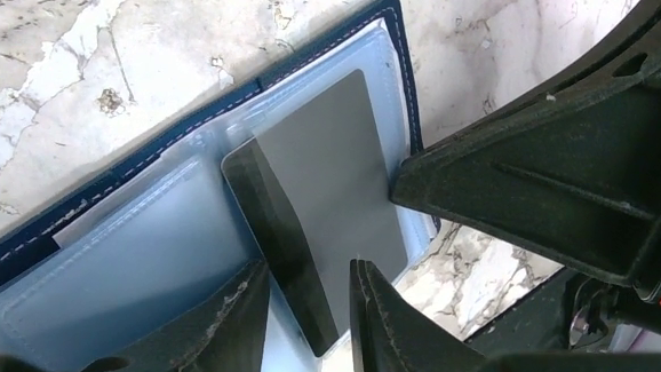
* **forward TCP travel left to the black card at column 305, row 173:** 23 millimetres.
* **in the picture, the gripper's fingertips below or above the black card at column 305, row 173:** Below.
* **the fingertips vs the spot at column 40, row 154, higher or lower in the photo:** Lower.
